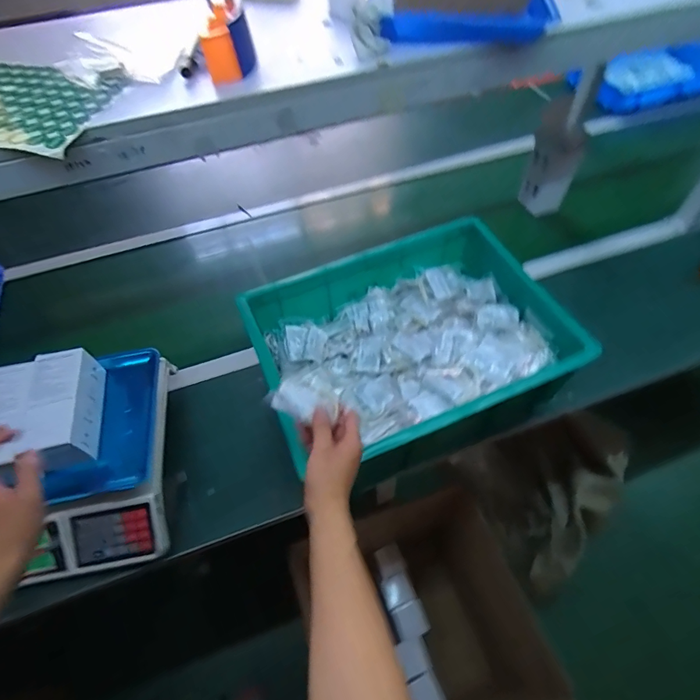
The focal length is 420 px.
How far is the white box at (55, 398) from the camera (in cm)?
64.7
